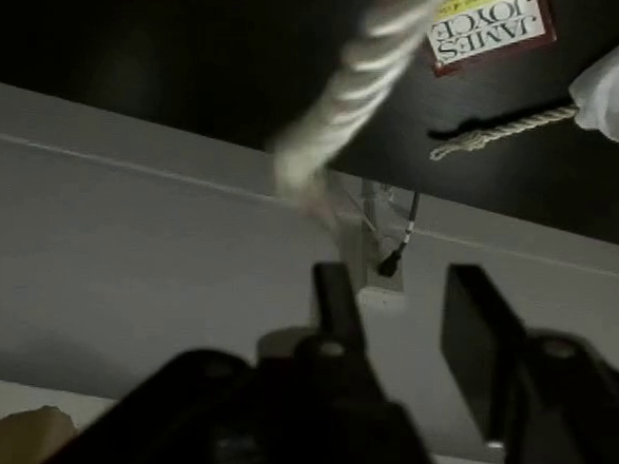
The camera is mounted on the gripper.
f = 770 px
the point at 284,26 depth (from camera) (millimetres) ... 680
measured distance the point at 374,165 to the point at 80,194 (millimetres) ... 552
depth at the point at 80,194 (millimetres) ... 1183
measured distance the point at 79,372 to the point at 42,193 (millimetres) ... 301
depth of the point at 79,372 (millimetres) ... 1023
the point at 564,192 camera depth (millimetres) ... 859
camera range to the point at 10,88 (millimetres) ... 1246
